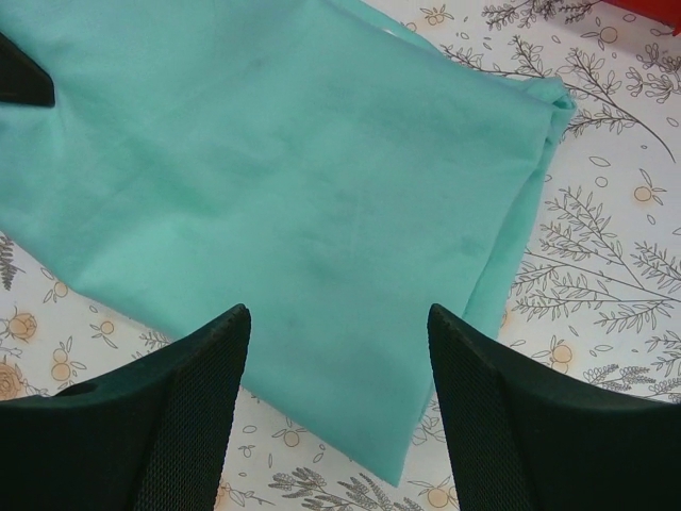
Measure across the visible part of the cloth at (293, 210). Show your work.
Physical size ~ 25.6 cm
Endpoints: (22, 106), (506, 293)
Size in pixels = sqrt((506 - 22)**2 + (293 - 106)**2) = 519 px
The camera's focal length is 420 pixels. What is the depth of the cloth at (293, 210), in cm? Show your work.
Depth = focal length * physical size / size in pixels = 420 * 25.6 / 519 = 20.7 cm
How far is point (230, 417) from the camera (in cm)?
12.3
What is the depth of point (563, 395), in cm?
7.1
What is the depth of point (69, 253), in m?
0.222
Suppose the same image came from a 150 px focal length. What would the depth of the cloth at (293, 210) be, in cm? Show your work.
Depth = focal length * physical size / size in pixels = 150 * 25.6 / 519 = 7.4 cm
